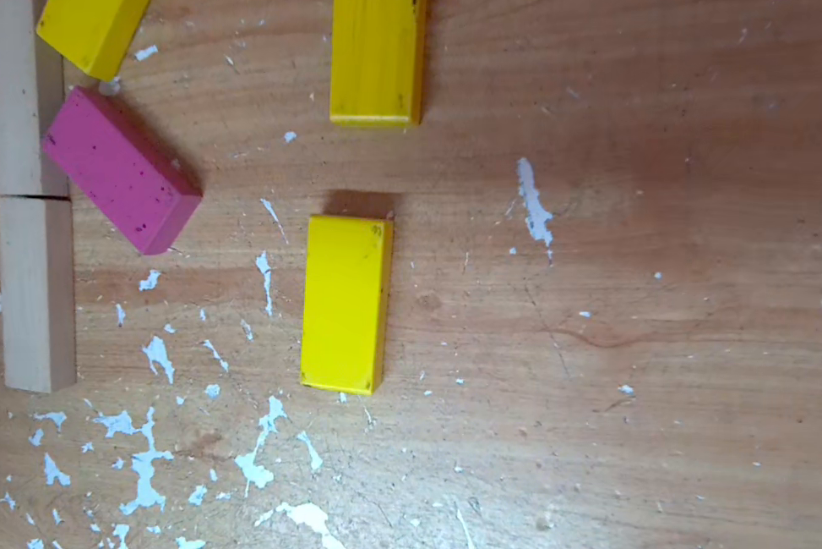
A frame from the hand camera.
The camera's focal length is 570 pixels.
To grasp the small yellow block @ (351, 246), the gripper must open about 30 mm.
